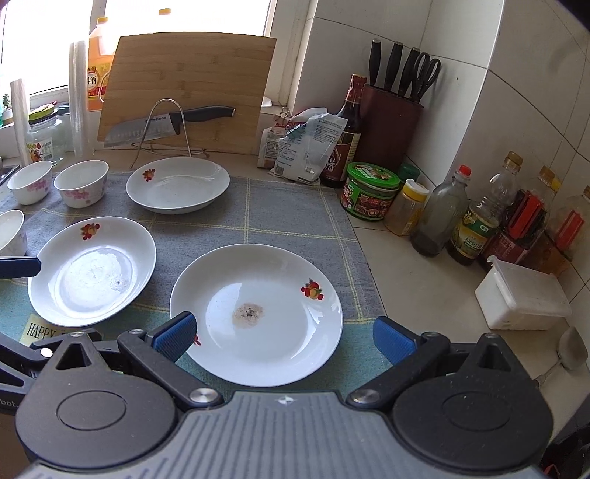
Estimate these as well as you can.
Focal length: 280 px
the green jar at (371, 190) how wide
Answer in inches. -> ~3.8 in.
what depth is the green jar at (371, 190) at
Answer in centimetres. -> ~46.2 cm.
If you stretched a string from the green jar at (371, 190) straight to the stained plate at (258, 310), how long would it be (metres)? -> ~0.296 m.
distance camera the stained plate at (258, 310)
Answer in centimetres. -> ~30.9 cm.
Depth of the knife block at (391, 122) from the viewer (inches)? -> ~19.1 in.
